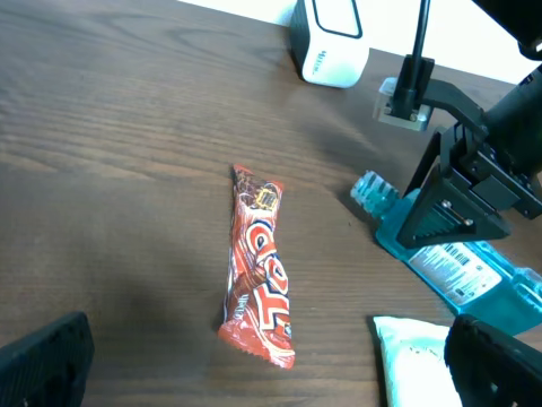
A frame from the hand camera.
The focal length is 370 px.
**Question:** How far off is the bottle at x=468, y=271 from whoever took this picture?
**Answer:** Roughly 30.6 cm.

**Question:** Let me know whether the point at x=508, y=301 is farther from the camera than 67 cm. True or false?
**Answer:** False.

**Question:** Please report the distance between the lens and the point at x=228, y=189.
**Answer:** About 33.7 cm.

**Question:** Estimate the camera's range to the point at x=367, y=383.
**Answer:** Estimated at 26.7 cm.

**Question:** Depth comparison between the point at x=341, y=319 and the point at x=202, y=343: which is farther?
**Answer:** Looks like the point at x=341, y=319.

**Question:** Checking: how far is the point at x=258, y=128 from my camera right now?
**Answer:** The point at x=258, y=128 sits about 40.3 cm away.

**Question:** Under 20 cm from the camera, the point at x=98, y=81? True or false?
**Answer:** False.

